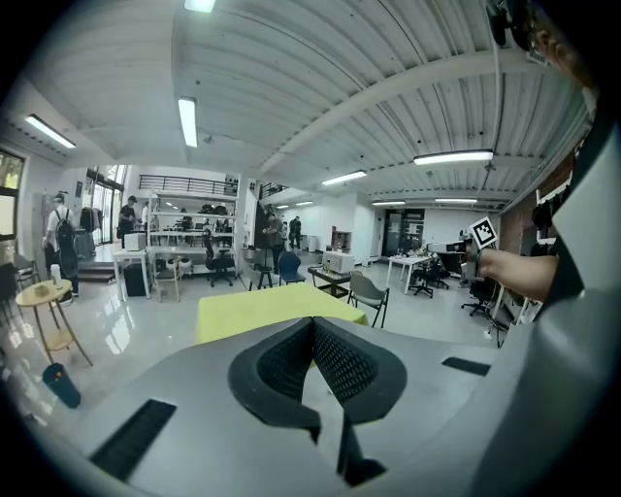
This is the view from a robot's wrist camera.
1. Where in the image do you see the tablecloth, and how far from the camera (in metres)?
(253, 309), 0.85 m
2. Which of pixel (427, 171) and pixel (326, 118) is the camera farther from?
pixel (427, 171)
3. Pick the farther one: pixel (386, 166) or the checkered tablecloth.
can't see any checkered tablecloth
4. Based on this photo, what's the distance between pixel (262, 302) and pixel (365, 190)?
6.20 m
